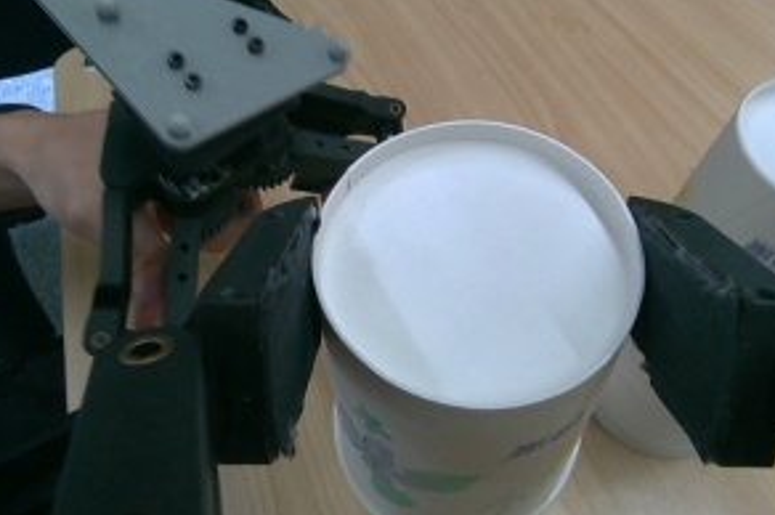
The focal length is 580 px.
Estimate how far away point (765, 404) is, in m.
0.073
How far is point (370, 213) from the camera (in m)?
0.097
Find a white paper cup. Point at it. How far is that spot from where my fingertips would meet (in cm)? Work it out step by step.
Where the fingertips would meet: at (466, 240), depth ≈ 11.2 cm
White paper cup: at (479, 266), depth ≈ 9.1 cm
Ahead = object depth - fingertip depth = 9.1 - 11.2 = -2.1 cm
Right of the fingertips ≈ 0.0 cm
Down from the fingertips ≈ 0.3 cm
Distance = √(ahead² + right² + down²) = √((-2.1)² + 0.0² + 0.3²) = 2.1 cm
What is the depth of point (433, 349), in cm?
8.3
